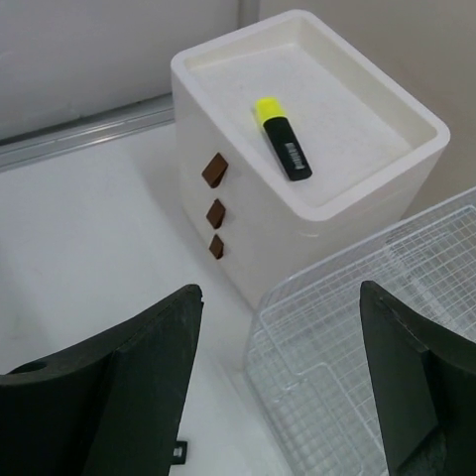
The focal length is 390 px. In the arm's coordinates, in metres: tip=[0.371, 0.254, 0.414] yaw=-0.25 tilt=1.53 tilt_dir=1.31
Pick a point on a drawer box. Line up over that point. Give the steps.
Drawer box: at (273, 227)
Where the gripper would land: (222, 456)
Offset right in the picture ≈ 0.018 m
Offset up in the picture ≈ 0.171 m
Picture right, in the arm's axes = (cos(yaw), sin(yaw)) = (cos(-0.25), sin(-0.25)) = (0.969, -0.247)
Picture up, in the arm's axes = (-sin(yaw), cos(yaw)) = (0.247, 0.969)
Move = offset right * picture right + offset up * picture up = 0.018 * (0.969, -0.247) + 0.171 * (0.247, 0.969) = (0.060, 0.161) m
New position = tip + move = (0.371, 0.254) + (0.060, 0.161) = (0.431, 0.415) m
Distance to move = sqrt(0.060^2 + 0.161^2) = 0.172 m
Lined up before moving (within 0.02 m)? 0.172 >= 0.02, so no
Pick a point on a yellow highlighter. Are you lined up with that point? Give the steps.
Yellow highlighter: at (284, 145)
Where the gripper would land: (222, 456)
Offset right in the picture ≈ 0.018 m
Offset up in the picture ≈ 0.231 m
Picture right, in the arm's axes = (cos(yaw), sin(yaw)) = (cos(-0.25), sin(-0.25)) = (0.969, -0.247)
Picture up, in the arm's axes = (-sin(yaw), cos(yaw)) = (0.247, 0.969)
Move = offset right * picture right + offset up * picture up = 0.018 * (0.969, -0.247) + 0.231 * (0.247, 0.969) = (0.074, 0.219) m
New position = tip + move = (0.371, 0.254) + (0.074, 0.219) = (0.445, 0.473) m
Distance to move = sqrt(0.074^2 + 0.219^2) = 0.231 m
Lined up (within 0.02 m)? 0.231 >= 0.02, so no
